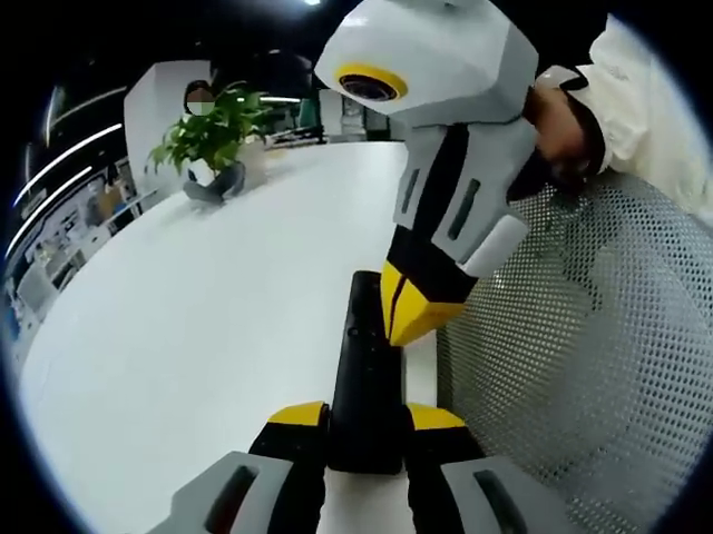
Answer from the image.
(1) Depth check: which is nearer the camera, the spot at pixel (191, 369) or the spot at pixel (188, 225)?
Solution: The spot at pixel (191, 369) is closest.
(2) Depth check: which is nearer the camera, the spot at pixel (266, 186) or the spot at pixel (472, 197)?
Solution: The spot at pixel (472, 197) is closest.
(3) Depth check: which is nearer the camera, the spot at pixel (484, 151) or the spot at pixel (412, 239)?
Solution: The spot at pixel (484, 151) is closest.
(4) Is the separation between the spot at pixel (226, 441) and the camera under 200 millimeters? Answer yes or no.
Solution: Yes.
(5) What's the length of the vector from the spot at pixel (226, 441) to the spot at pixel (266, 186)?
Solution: 572 millimeters
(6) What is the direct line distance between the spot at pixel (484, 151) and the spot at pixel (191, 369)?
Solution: I'd say 225 millimeters.
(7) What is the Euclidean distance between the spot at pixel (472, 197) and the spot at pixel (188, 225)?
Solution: Roughly 524 millimeters.
